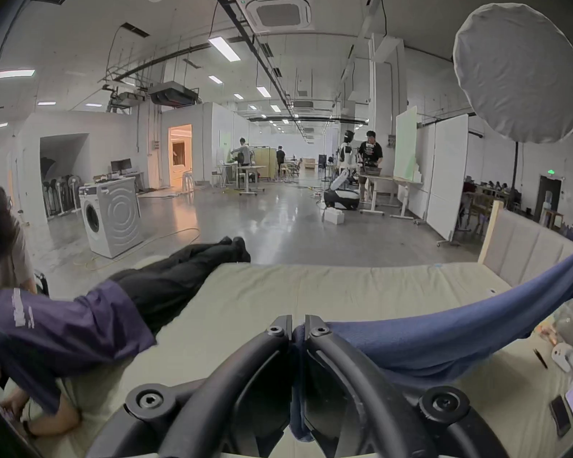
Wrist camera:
> The surface at (160, 358) and the surface at (152, 330): distance (cm)? Round it.
11
> Compute the depth of the surface at (422, 304) in camera coordinates. Measure in cm. Round it.
64
> distance camera the surface at (152, 330)
Measure in cm. Round it.
51
> need distance the surface at (194, 280) to the surface at (150, 163)
Measure in cm. Round it.
712
> Find the distance between the surface at (442, 134) and the camera. Measure in cm. Round it.
232
